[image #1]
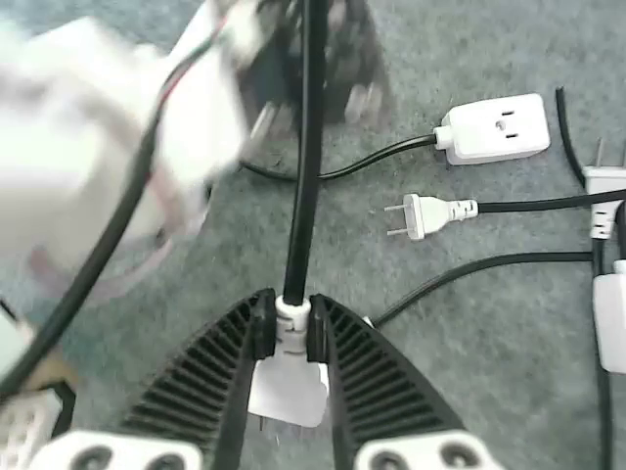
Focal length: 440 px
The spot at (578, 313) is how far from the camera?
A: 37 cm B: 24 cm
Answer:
B
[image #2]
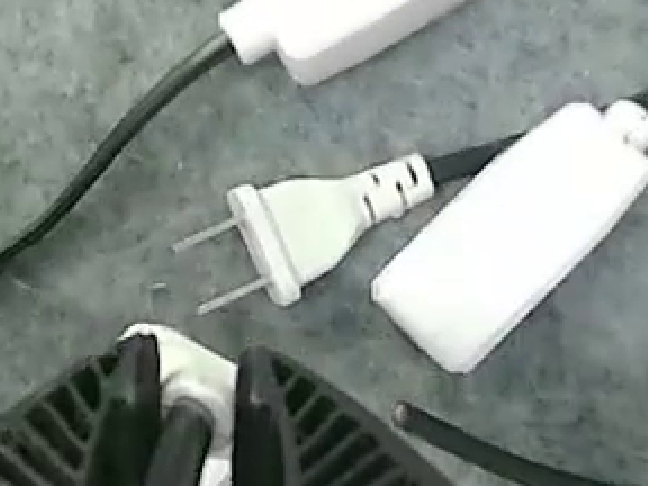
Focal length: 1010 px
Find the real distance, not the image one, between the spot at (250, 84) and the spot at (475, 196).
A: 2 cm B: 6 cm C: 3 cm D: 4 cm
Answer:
B
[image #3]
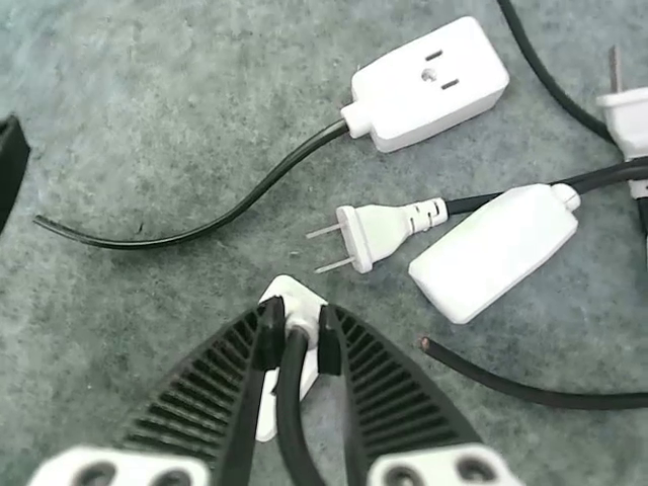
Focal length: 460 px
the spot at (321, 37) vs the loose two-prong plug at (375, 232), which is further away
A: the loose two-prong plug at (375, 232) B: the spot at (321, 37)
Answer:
B
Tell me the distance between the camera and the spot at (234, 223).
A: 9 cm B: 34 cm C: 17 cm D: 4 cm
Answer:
C
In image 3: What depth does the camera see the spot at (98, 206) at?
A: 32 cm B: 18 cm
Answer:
B
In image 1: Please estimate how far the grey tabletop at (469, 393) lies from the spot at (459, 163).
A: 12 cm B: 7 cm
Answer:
A
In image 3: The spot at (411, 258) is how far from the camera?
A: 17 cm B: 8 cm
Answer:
A
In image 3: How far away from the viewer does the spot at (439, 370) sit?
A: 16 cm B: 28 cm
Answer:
A
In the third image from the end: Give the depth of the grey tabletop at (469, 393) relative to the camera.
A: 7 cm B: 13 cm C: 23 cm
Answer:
C
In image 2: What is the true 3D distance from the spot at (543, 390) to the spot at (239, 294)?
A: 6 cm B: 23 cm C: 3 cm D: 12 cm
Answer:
A
